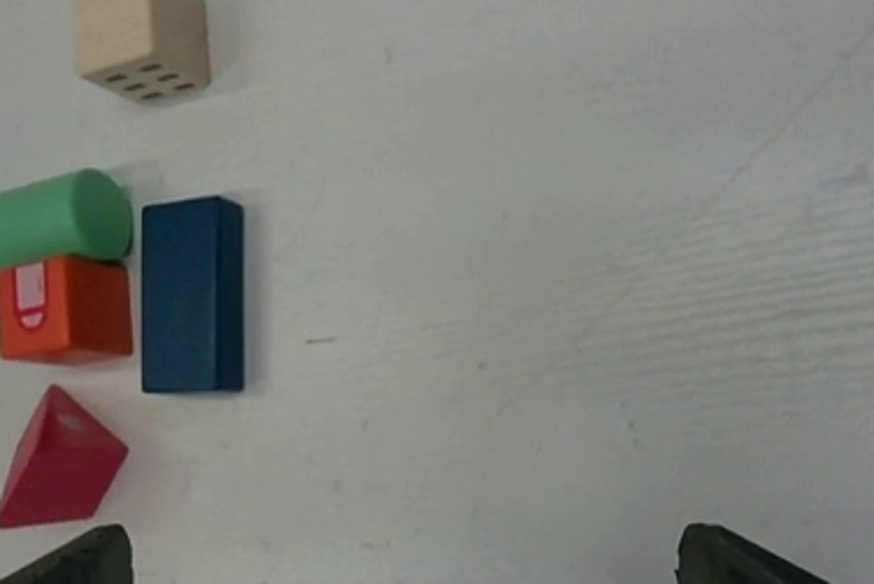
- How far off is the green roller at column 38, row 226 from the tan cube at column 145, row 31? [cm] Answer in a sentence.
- A straight line from the tan cube at column 145, row 31 to the green roller at column 38, row 226 would be 6.7 cm long.
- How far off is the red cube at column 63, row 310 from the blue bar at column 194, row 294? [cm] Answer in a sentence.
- A straight line from the blue bar at column 194, row 294 to the red cube at column 63, row 310 would be 4.0 cm long.
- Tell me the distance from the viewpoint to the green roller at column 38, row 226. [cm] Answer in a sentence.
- The camera sees the green roller at column 38, row 226 at a depth of 28.0 cm.
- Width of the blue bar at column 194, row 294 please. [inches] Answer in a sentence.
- The real-world width of the blue bar at column 194, row 294 is close to 1.3 in.
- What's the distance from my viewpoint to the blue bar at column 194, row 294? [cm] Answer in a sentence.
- The estimated depth of the blue bar at column 194, row 294 from the camera is 27.5 cm.
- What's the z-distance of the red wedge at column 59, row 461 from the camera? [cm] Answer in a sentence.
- From where the picture was taken, the red wedge at column 59, row 461 is about 27.6 cm away.
